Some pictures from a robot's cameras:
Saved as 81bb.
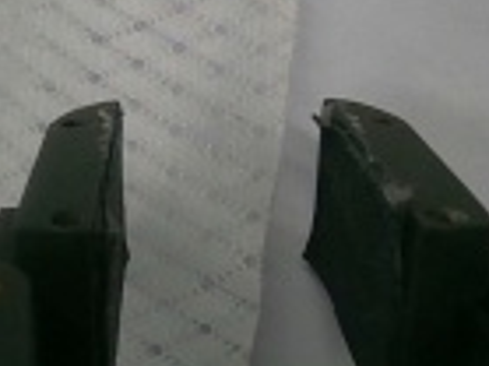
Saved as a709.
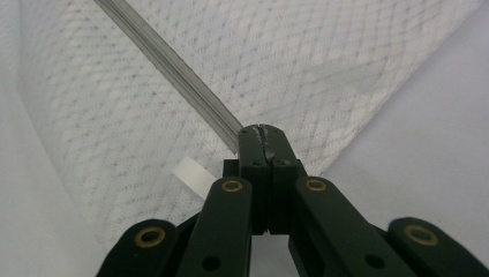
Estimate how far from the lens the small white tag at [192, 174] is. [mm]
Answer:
100
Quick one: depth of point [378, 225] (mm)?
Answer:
100
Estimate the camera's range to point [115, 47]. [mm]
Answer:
147
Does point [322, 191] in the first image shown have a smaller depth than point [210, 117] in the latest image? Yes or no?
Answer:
yes
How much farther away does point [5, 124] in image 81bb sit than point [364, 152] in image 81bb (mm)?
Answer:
42
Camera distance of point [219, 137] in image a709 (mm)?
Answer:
110
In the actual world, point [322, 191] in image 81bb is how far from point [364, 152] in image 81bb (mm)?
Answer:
12
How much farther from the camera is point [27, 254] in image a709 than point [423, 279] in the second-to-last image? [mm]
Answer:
49
